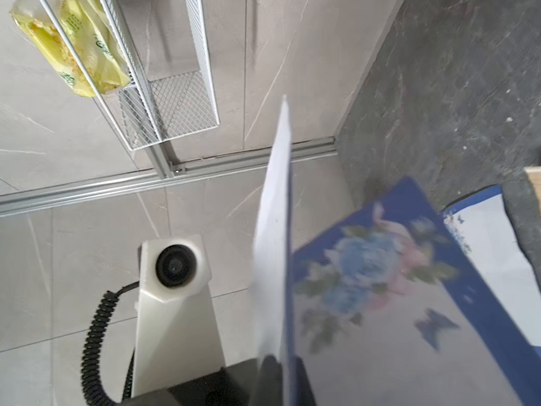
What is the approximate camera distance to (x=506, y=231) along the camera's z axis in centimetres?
36.6

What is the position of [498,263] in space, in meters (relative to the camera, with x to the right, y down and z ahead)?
(0.265, 0.065, 0.391)

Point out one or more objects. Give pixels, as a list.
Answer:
- letter paper (399, 346)

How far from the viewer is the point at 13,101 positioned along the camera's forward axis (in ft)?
1.72

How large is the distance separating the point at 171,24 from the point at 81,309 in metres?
0.57

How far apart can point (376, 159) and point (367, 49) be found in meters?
0.19

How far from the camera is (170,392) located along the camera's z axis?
16.3 cm

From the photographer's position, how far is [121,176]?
80.0 cm

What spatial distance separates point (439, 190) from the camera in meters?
0.47

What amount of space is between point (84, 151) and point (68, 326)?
0.33m

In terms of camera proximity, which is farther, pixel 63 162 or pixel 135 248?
pixel 135 248

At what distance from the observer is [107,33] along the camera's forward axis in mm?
340

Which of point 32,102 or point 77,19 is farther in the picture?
point 32,102

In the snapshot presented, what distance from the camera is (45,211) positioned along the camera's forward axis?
79.2 centimetres

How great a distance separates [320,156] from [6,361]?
764 mm

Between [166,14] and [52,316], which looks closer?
[166,14]

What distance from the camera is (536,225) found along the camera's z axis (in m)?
0.33

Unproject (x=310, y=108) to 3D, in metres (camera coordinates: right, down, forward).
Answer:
(0.088, -0.191, 0.722)
